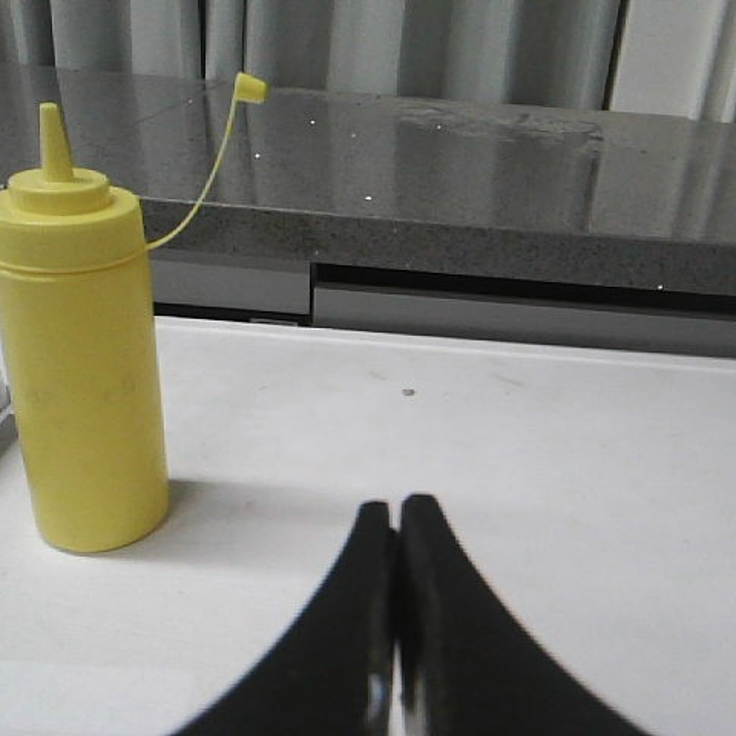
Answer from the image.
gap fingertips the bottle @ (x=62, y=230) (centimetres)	23.1
